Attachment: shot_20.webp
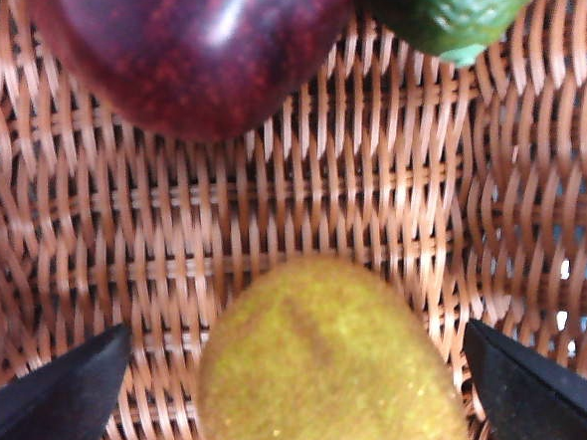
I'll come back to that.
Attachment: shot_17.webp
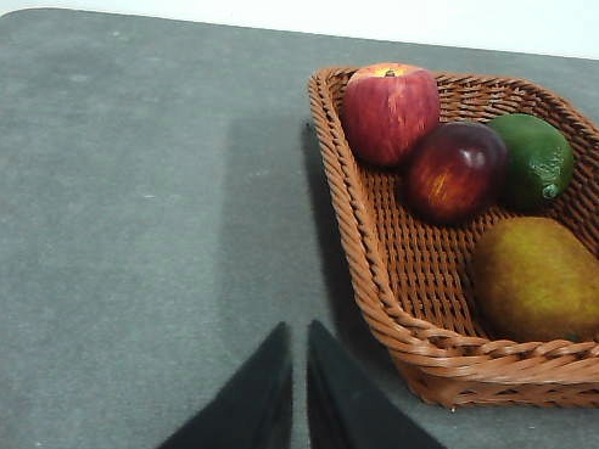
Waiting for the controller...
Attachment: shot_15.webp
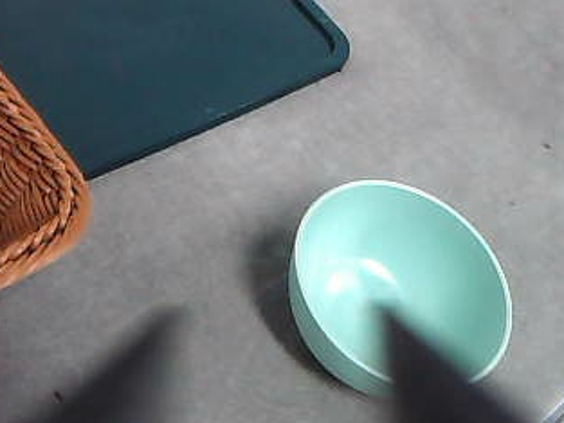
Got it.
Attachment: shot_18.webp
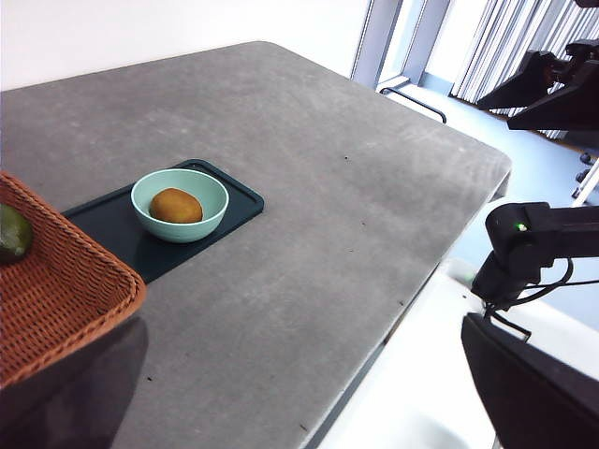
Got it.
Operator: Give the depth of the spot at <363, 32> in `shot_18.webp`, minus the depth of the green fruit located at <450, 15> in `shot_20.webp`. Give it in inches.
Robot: 73.8 inches.
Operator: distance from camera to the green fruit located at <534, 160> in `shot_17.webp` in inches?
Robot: 13.7 inches.
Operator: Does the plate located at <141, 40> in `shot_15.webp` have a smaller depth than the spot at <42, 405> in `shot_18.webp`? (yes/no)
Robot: No.
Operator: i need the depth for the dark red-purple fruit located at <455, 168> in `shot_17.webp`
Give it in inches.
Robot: 12.7 inches.
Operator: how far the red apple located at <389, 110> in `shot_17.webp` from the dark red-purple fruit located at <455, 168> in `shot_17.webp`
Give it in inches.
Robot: 2.6 inches.
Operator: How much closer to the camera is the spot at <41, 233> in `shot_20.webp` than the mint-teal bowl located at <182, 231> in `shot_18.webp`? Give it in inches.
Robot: 15.6 inches.
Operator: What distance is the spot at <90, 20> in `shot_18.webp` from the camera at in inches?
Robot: 32.4 inches.
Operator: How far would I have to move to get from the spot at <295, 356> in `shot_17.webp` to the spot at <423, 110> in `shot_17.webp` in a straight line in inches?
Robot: 7.6 inches.
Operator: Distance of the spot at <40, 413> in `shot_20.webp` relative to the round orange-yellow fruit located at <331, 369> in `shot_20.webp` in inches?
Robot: 2.2 inches.
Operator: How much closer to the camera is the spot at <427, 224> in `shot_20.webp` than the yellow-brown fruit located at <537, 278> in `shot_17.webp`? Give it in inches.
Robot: 4.4 inches.
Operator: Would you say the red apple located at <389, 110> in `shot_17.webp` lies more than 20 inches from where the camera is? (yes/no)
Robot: No.
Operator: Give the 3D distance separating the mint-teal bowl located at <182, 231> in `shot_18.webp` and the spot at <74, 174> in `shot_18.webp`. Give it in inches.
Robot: 9.1 inches.
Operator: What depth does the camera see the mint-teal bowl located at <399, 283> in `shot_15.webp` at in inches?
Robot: 18.7 inches.
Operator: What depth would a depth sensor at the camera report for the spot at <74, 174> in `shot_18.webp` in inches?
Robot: 24.8 inches.
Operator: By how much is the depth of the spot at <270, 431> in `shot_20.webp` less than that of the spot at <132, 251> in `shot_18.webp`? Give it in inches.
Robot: 17.6 inches.
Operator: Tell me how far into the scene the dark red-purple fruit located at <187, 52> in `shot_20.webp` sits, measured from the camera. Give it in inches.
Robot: 3.0 inches.
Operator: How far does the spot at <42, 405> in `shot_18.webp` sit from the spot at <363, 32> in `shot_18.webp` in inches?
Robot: 83.7 inches.
